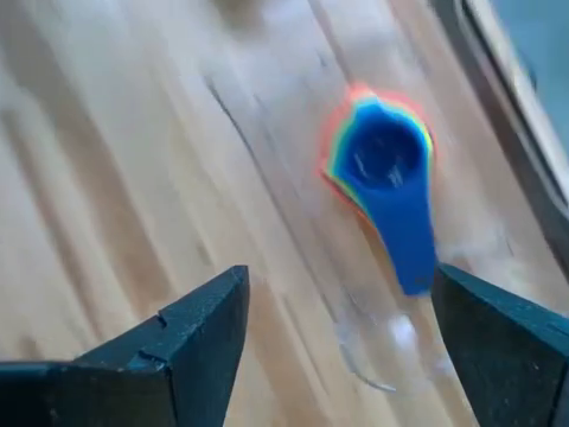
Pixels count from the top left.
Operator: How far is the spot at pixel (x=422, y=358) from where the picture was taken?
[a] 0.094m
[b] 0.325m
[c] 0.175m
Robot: b
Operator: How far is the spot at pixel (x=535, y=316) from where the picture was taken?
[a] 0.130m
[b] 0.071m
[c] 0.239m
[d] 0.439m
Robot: b
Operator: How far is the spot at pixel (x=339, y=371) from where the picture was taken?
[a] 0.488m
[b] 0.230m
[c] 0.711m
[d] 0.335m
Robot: d
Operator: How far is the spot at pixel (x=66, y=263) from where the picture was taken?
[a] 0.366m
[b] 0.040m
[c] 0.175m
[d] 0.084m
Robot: a
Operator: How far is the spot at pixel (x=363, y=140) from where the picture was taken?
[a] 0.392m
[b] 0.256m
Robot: b
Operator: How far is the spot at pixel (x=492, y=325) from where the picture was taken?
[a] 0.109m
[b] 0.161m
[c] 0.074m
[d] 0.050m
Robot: c
